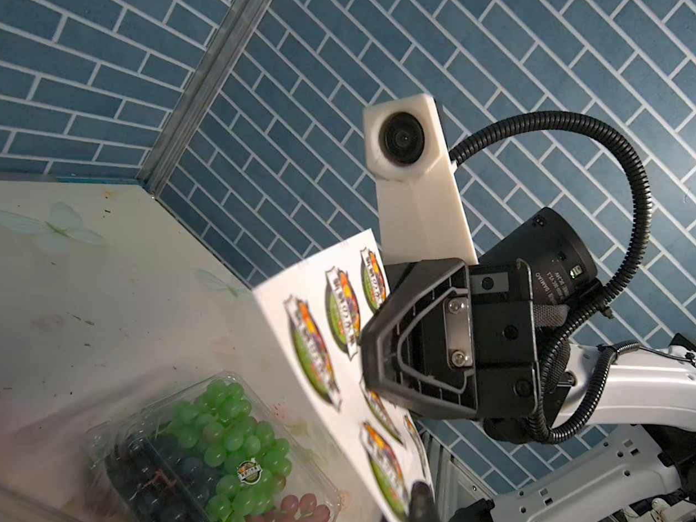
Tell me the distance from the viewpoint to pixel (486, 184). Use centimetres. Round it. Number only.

59

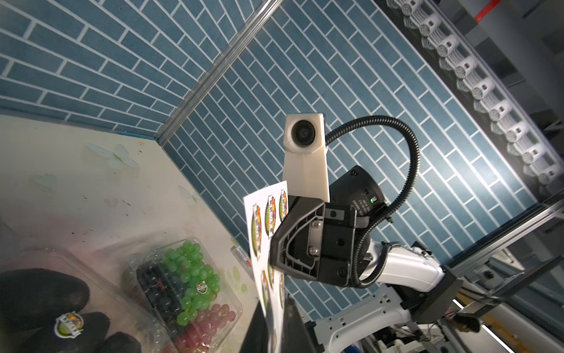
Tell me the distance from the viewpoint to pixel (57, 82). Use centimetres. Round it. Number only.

41

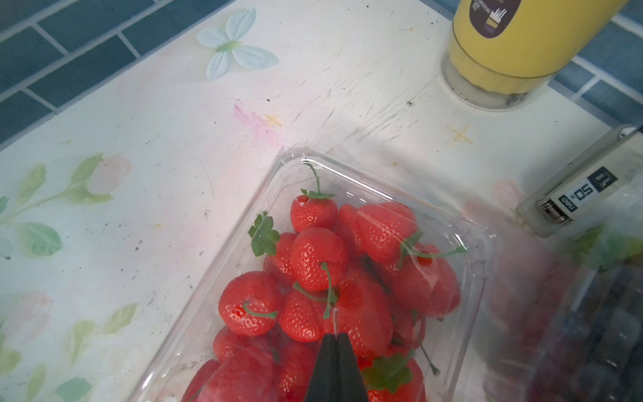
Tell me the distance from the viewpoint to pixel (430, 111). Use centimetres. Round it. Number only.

26

